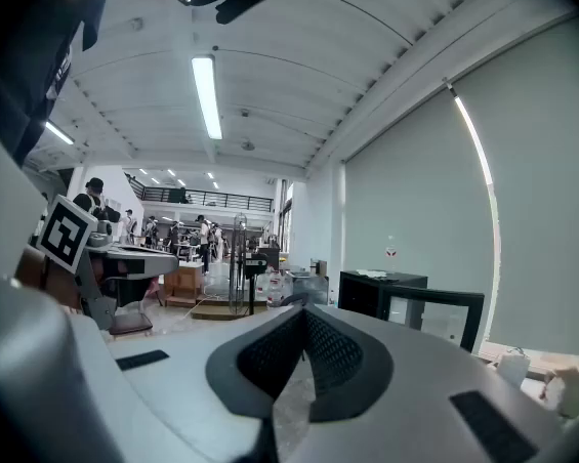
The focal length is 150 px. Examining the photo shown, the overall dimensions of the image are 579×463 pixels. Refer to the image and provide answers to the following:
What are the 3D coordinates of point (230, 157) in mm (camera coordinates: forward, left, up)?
(3177, 1353, 1648)

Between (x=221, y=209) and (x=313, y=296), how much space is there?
4.063m

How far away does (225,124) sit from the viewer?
7.225ft

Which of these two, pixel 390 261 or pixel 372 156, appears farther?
pixel 372 156

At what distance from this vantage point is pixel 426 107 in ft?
2.914

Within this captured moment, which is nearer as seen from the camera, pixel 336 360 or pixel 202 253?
pixel 336 360

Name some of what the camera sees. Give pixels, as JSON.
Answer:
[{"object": "fridge", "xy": [376, 291]}]

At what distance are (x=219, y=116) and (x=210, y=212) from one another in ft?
11.921

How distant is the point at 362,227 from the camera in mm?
1871

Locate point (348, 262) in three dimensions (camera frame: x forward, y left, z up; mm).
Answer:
(2073, -843, -451)

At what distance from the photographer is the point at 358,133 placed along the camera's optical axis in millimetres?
1812

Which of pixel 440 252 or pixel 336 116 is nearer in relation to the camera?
pixel 440 252

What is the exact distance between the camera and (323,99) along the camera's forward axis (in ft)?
5.317

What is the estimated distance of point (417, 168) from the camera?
109.9 centimetres

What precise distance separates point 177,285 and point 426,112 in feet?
13.714

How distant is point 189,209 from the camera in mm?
4584

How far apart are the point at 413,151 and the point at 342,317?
1.779 meters

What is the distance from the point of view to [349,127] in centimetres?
180.3
